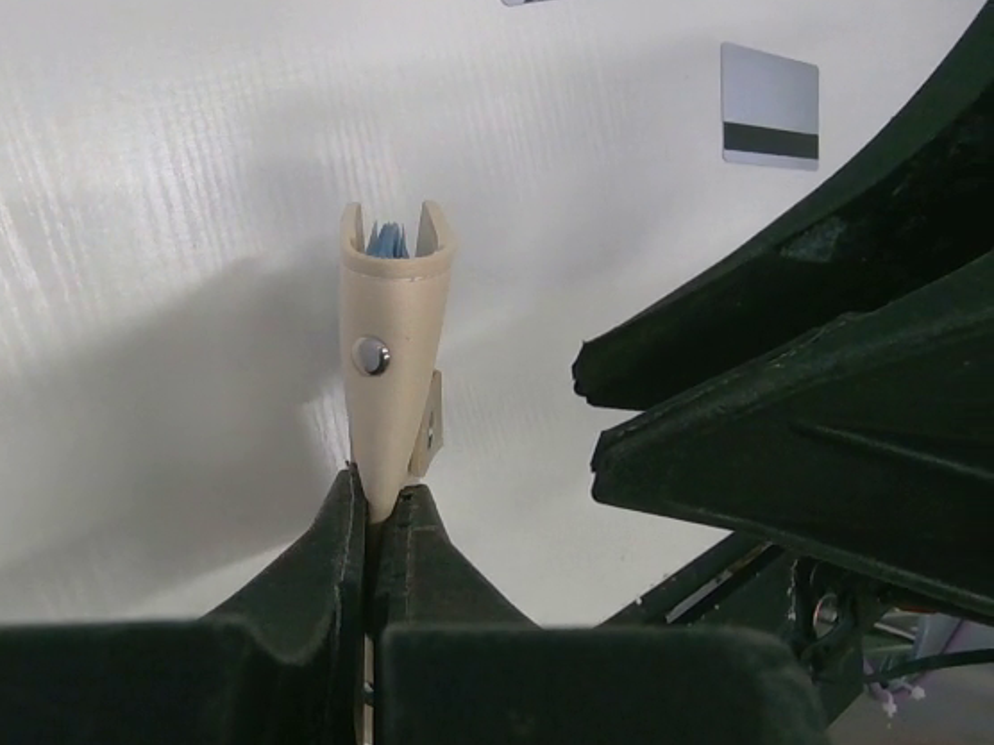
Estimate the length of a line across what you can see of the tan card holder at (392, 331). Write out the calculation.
Real span ≈ 4.8 cm
Edge pixels: (397, 234), (397, 497)
Apparent span = 497 − 234 = 263 px
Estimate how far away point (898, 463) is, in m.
0.117
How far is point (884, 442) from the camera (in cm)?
11.6
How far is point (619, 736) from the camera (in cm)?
3.1
